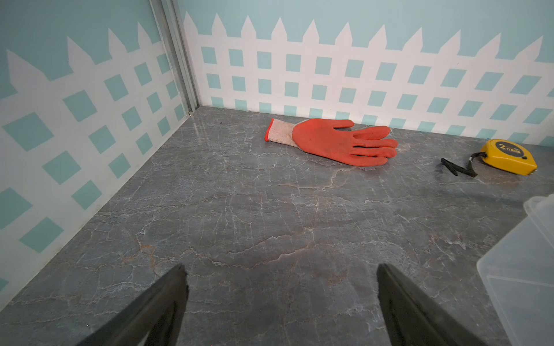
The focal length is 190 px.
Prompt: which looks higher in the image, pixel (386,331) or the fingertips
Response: the fingertips

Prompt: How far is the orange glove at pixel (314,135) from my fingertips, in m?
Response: around 0.279 m

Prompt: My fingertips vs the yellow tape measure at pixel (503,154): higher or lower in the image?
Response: lower

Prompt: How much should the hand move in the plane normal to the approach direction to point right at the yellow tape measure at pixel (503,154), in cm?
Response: right 35.6 cm and down 3.3 cm

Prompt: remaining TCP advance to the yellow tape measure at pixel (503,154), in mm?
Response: around 221 mm

